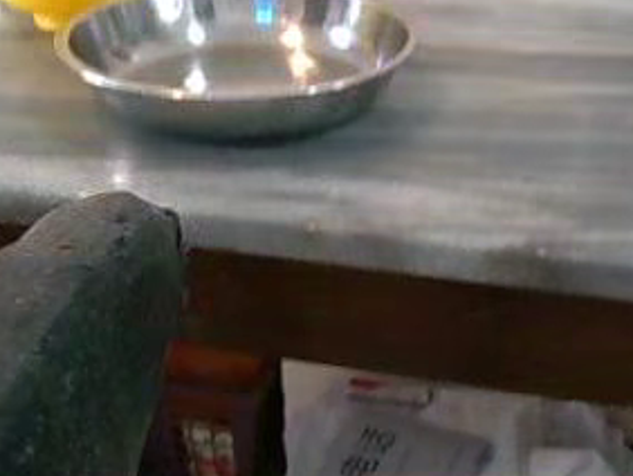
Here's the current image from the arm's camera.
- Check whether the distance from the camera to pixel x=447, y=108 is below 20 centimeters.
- no
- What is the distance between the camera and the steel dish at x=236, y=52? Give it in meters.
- approximately 0.441 meters
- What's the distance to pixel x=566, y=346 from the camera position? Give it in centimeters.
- approximately 32.7 centimeters
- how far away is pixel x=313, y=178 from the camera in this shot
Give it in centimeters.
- approximately 34.7 centimeters
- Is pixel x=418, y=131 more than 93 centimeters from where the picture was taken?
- no
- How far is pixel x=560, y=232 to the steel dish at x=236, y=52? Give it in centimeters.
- approximately 20.1 centimeters
